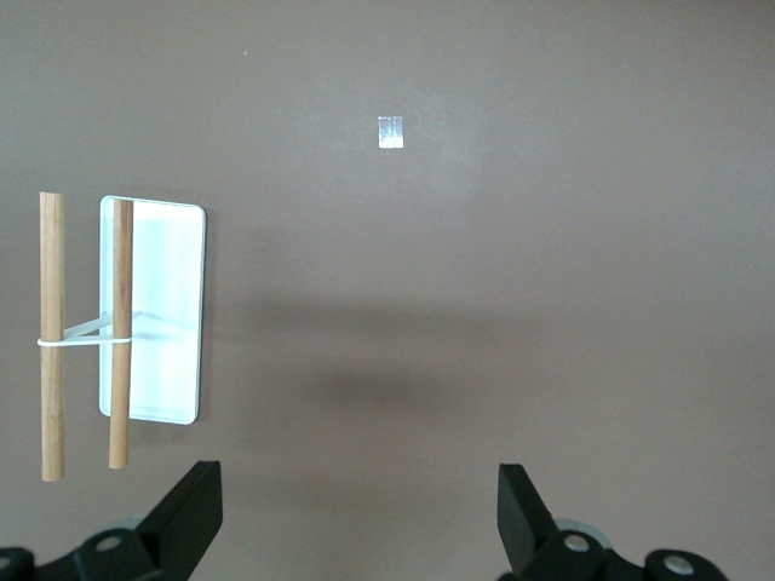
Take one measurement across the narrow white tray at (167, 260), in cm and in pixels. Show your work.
True size ≈ 24.0 cm
Edge pixels: (146, 419), (153, 202)
Size in the image = √((153 − 146)² + (419 − 202)²) = 217 px
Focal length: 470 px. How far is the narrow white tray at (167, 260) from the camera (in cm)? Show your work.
Distance from the camera = focal length × true size ÷ size in the image = 470 × 24.0 ÷ 217 = 52.0 cm
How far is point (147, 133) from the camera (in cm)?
47.8
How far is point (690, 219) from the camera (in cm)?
48.7
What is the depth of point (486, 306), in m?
0.50
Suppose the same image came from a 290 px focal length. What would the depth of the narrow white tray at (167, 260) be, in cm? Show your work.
Distance from the camera = focal length × true size ÷ size in the image = 290 × 24.0 ÷ 217 = 32.1 cm
